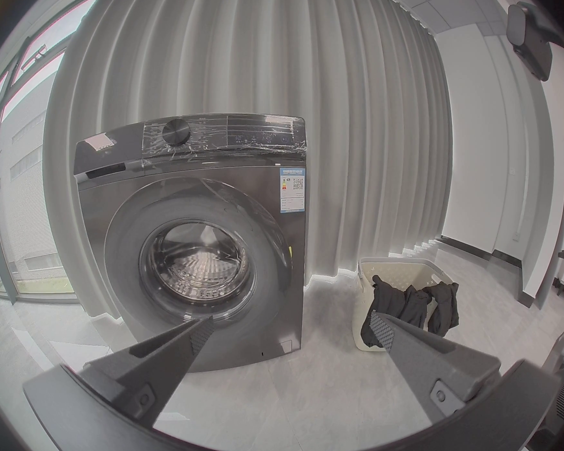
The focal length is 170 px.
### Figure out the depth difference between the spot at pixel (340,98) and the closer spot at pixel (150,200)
Just about 51.3cm.

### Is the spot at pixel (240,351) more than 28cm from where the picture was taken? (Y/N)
Y

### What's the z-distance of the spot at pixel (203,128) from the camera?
31.2cm.

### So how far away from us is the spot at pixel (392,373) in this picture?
Close to 43.6cm.

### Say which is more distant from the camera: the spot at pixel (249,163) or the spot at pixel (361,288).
The spot at pixel (361,288) is more distant.

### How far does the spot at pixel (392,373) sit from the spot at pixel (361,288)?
roughly 38.8cm

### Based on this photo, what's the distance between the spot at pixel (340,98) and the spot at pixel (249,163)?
approx 84.7cm

